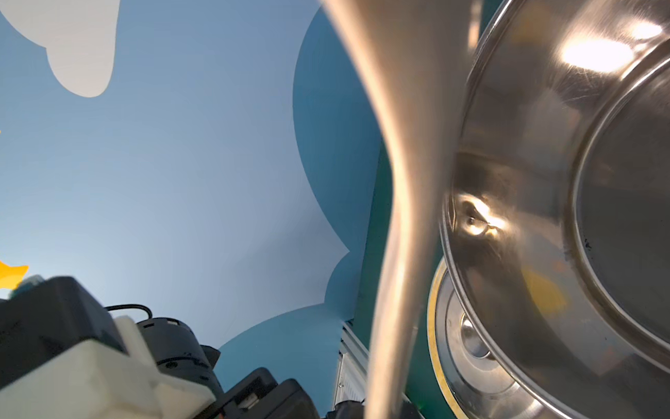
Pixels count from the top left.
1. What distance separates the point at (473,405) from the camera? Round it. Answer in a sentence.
It's about 41cm away.
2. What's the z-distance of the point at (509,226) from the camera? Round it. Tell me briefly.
Depth: 27cm.
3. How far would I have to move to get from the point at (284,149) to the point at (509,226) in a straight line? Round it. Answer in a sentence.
It comes to 50cm.
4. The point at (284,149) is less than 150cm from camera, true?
Yes.
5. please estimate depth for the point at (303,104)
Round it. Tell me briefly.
Close to 69cm.
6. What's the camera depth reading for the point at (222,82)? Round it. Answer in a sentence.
It's 65cm away.
